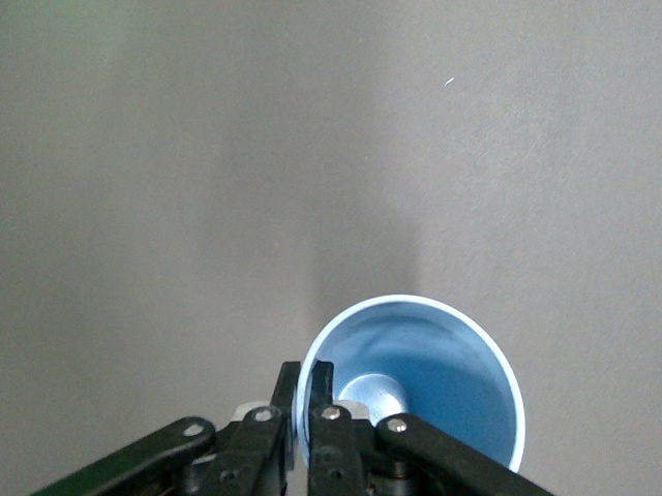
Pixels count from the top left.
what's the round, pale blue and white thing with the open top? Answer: it's a cup.
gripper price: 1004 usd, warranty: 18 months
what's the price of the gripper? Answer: 1004 usd
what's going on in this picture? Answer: a black gripper is holding the rim of a pale cup over a plain grey surface.
From this vantage point, how far off is the cup at [434, 362]? Answer: approximately 19.0 centimeters
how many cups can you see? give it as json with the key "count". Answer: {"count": 1}
